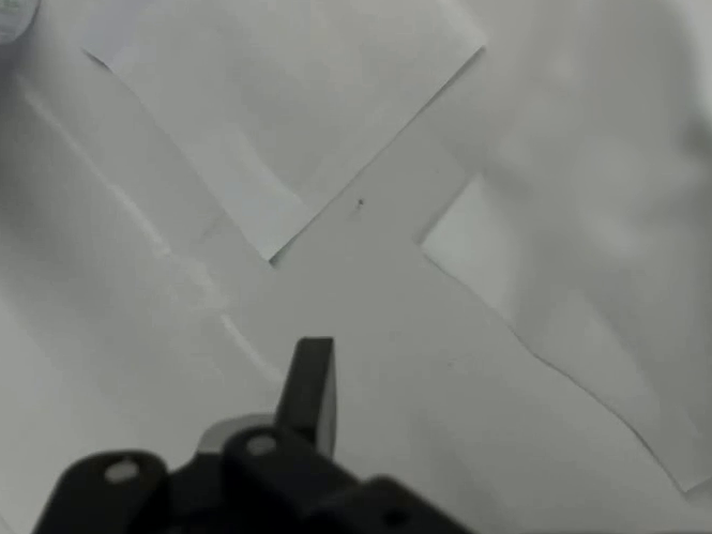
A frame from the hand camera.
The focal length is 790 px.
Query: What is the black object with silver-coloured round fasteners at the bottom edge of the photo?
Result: It is part of the robot's gripper.
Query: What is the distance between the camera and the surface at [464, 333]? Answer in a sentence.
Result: I'd say 28.9 cm.
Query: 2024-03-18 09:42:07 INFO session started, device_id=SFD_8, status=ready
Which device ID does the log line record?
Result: The log line records the device ID SFD_8.
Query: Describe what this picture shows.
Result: A black gripper reaches in over a pale surface on which two thin white sheets, like napkins or paper, are lying.
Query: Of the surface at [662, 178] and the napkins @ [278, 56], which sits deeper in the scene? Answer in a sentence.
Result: That would be the napkins @ [278, 56].
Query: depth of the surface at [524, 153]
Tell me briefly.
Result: Around 25.6 cm.
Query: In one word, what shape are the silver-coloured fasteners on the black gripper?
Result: Round
